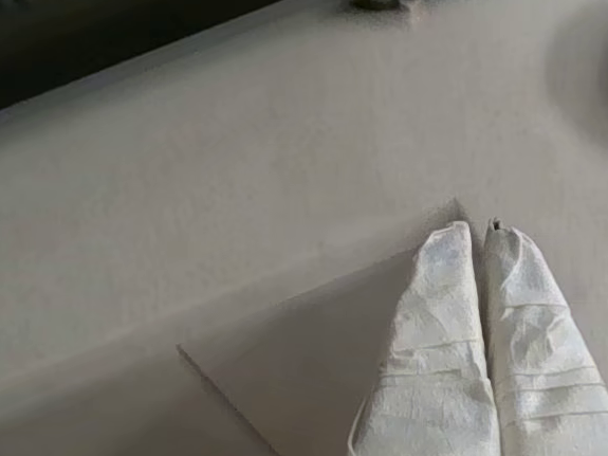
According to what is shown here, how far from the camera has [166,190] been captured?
53.8 cm

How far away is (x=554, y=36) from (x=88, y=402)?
0.44 m

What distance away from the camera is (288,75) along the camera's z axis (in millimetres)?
582

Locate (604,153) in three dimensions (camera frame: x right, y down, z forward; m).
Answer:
(0.213, -0.053, 0.464)

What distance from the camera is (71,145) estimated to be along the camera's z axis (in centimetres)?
59.0

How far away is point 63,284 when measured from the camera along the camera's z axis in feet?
1.66

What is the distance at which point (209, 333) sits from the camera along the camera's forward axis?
1.490 ft

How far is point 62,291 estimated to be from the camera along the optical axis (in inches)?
19.81

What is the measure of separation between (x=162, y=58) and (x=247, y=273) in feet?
0.71

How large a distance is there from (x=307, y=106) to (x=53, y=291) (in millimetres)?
232

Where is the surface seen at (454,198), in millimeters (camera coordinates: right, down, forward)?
(105, -21, 471)

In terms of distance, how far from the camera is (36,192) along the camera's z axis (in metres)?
0.57

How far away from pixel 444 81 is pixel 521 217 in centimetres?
14.3

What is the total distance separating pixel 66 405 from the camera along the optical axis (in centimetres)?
45.7

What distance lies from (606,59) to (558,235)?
17.1 cm

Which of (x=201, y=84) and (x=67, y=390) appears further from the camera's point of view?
(x=201, y=84)

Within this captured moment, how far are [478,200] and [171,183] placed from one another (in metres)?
0.23

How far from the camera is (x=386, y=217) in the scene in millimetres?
476

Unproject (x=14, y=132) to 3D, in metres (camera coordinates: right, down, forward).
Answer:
(-0.235, -0.077, 0.613)
